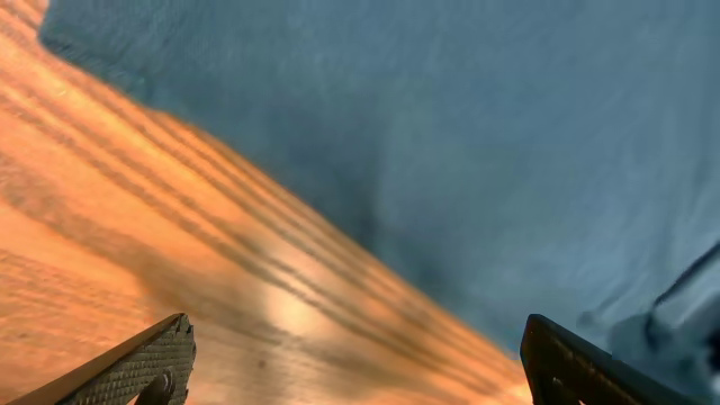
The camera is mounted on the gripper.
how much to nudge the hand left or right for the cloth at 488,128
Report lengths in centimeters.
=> Right 6.2 centimeters.
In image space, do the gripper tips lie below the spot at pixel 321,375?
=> No.
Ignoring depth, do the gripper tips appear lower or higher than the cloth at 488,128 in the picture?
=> Lower.
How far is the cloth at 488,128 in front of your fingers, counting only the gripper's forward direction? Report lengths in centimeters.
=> 10.2 centimeters.
